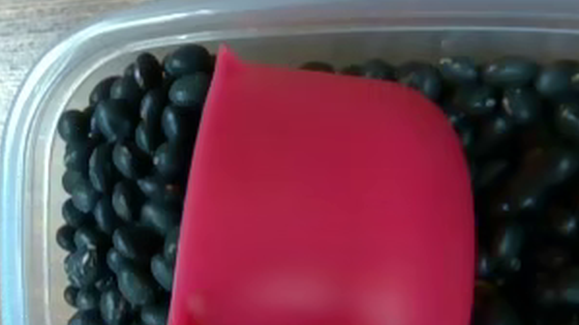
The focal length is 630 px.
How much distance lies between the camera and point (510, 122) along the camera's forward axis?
150mm

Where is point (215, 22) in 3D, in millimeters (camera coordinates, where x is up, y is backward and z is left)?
(45, -200, 24)

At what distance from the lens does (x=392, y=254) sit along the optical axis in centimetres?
11.9

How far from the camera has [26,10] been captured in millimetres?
234

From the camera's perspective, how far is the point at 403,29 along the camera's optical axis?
0.191 meters

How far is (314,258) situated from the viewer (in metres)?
0.115

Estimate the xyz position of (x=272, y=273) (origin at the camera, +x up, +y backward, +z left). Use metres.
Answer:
(-0.020, -0.112, 0.003)

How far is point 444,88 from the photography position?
157mm

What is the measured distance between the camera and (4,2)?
0.236 m

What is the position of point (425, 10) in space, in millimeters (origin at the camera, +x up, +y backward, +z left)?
(43, -188, -37)

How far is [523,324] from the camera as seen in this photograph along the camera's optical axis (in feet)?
0.475

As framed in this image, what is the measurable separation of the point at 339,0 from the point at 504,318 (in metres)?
0.100

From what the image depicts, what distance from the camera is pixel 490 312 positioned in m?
0.145
